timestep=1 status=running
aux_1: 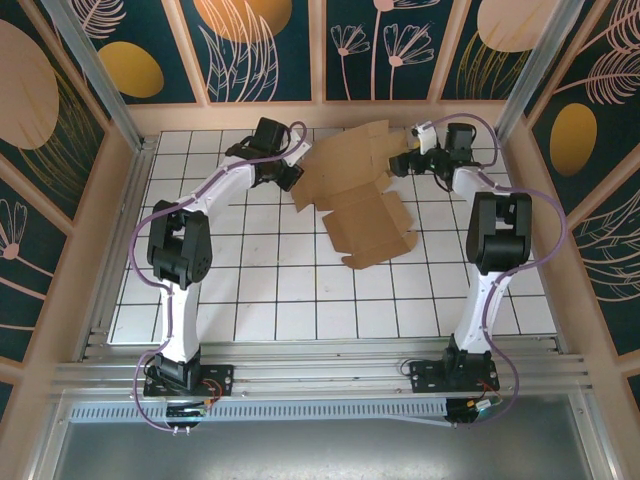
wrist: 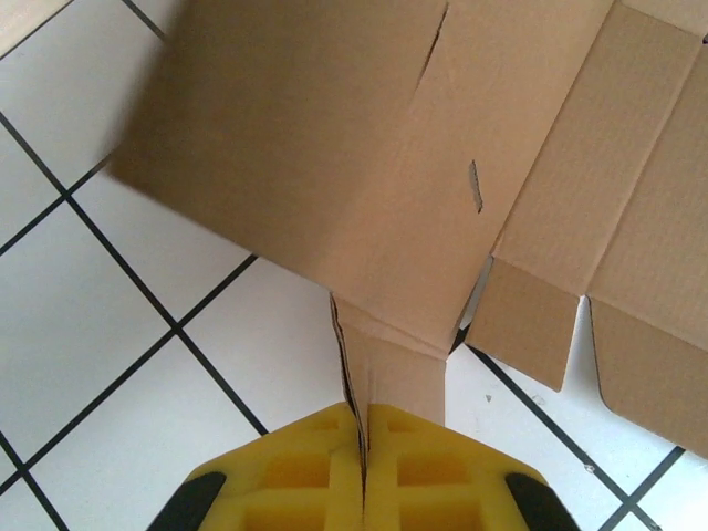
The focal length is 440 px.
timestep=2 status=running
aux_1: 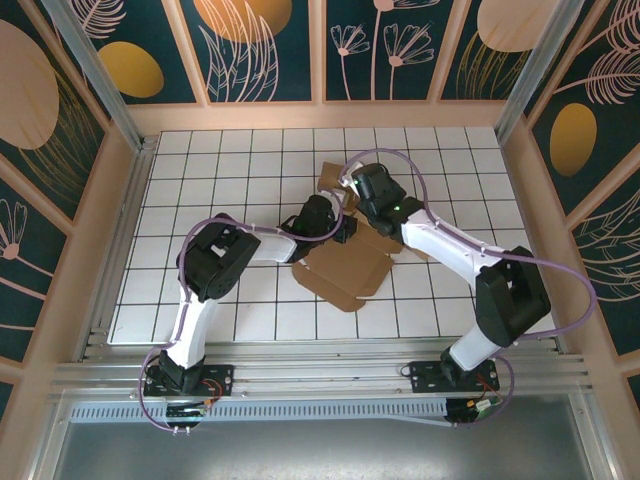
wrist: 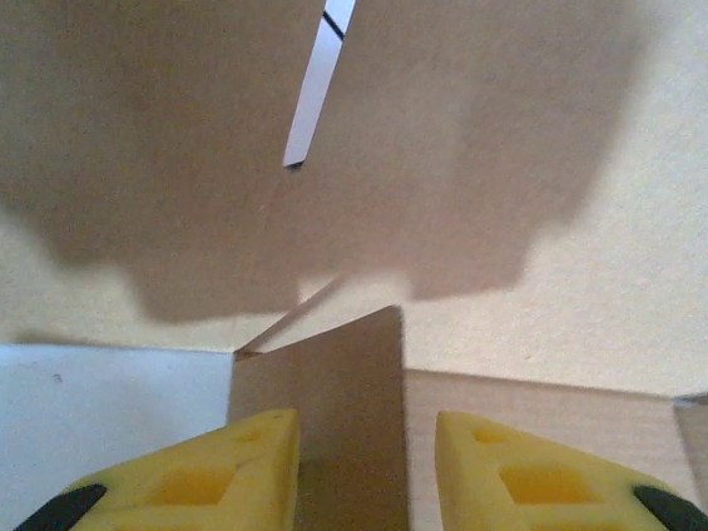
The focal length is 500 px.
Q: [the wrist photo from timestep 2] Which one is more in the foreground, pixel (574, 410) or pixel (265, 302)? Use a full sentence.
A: Checking pixel (574, 410) against pixel (265, 302), the one with less depth is pixel (265, 302).
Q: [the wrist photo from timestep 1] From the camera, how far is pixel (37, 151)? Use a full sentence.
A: The picture puts pixel (37, 151) at a depth of 245mm.
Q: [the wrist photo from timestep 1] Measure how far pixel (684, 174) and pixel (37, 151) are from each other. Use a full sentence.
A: The segment joining pixel (684, 174) and pixel (37, 151) has a length of 333mm.
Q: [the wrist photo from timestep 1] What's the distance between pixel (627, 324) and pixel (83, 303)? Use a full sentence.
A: Taking depth into account, pixel (627, 324) and pixel (83, 303) are 265mm apart.
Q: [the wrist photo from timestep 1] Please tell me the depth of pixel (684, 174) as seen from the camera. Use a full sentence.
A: In camera coordinates, pixel (684, 174) has a depth of 197mm.
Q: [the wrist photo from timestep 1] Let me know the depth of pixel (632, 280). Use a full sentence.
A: The scene depth at pixel (632, 280) is 196mm.
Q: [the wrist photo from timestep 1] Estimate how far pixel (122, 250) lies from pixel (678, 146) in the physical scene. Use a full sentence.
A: Pixel (122, 250) lies at a distance from pixel (678, 146) of about 277mm.
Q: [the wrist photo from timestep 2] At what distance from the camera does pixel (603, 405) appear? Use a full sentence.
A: Pixel (603, 405) lies at roughly 165mm from the camera.
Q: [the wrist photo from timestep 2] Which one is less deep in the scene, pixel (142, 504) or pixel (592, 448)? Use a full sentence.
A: Of pixel (142, 504) and pixel (592, 448), the lower depth value goes to pixel (142, 504).
